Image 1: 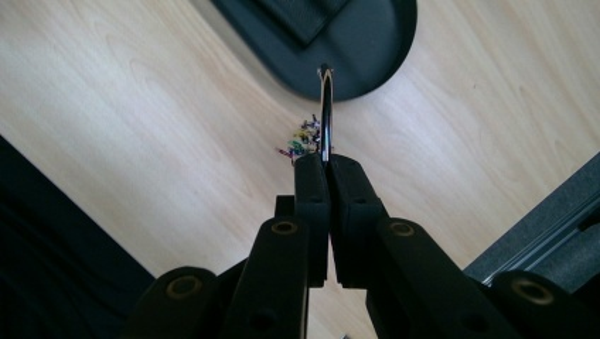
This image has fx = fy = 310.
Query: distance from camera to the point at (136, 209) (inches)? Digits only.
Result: 12.2
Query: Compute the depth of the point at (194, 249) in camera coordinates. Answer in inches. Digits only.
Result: 12.7
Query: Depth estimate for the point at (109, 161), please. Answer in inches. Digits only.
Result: 11.9
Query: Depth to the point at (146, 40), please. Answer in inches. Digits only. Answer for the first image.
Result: 11.4
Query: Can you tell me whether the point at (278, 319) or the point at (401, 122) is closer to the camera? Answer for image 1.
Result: point at (278, 319)
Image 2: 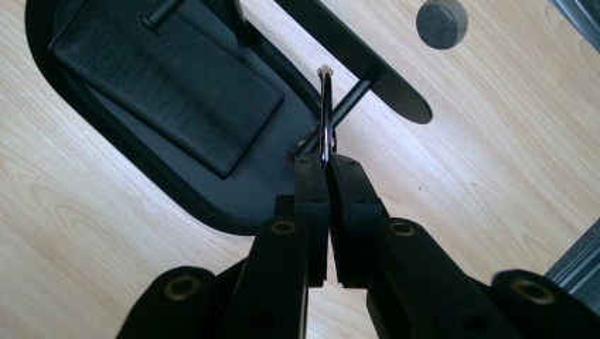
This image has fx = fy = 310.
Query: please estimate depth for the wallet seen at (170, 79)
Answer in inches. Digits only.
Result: 11.1
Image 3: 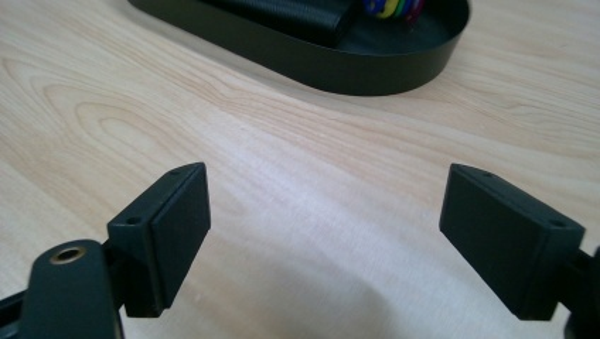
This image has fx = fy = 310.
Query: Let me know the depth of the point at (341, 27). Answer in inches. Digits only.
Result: 8.5
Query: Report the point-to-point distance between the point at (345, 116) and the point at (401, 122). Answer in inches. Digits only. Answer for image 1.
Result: 2.3
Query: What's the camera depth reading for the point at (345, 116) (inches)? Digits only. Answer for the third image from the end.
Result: 12.4
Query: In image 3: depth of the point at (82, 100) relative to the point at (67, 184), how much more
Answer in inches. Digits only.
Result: 1.3
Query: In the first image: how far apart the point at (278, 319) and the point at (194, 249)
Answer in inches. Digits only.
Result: 11.8
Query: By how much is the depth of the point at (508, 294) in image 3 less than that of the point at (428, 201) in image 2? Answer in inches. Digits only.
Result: 9.0
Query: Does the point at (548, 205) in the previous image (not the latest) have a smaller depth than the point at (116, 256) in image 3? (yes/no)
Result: no
